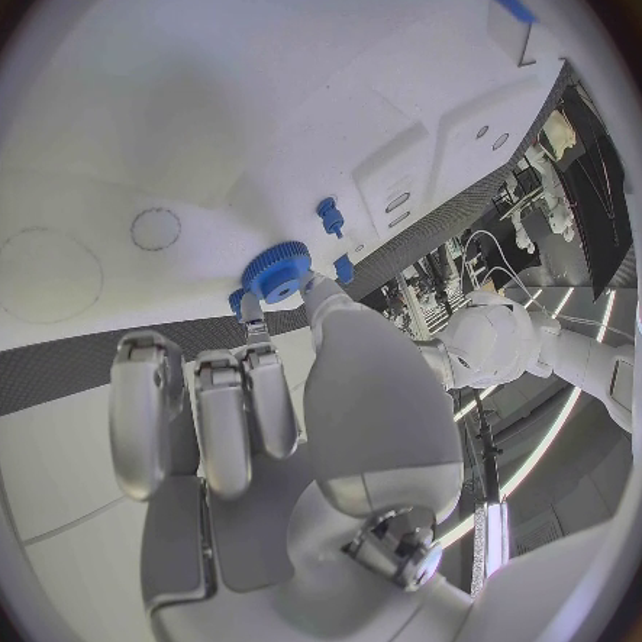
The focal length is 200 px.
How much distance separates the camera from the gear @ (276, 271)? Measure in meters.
0.146 meters

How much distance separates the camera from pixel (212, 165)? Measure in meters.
0.061 meters

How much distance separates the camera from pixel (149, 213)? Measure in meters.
0.058 meters

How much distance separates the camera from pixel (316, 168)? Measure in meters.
0.094 meters

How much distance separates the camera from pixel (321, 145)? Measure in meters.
0.081 meters

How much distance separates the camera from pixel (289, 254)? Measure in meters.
0.142 meters

